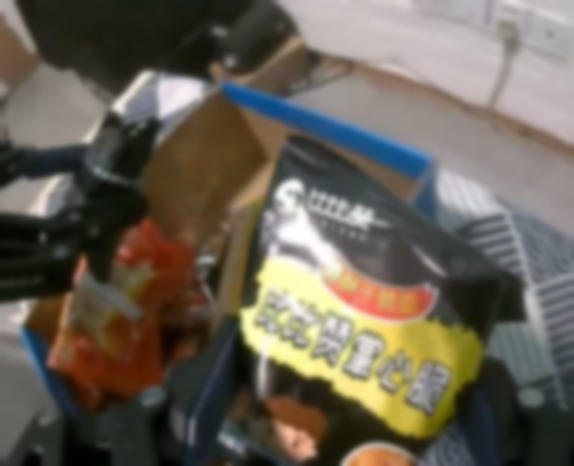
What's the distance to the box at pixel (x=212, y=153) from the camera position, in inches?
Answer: 14.6 inches.
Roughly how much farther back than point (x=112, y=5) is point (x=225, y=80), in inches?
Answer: 11.0 inches.
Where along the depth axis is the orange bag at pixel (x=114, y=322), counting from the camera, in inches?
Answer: 8.8 inches.
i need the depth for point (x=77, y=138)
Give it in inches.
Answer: 51.4 inches.
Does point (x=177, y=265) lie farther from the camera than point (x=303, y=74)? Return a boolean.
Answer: False
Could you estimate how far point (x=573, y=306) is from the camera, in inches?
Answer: 9.4 inches.
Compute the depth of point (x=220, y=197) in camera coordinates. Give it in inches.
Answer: 15.8 inches.
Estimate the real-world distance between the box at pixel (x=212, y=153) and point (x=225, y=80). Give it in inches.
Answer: 27.4 inches.
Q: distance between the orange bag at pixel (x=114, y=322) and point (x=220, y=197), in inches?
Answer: 8.2 inches.
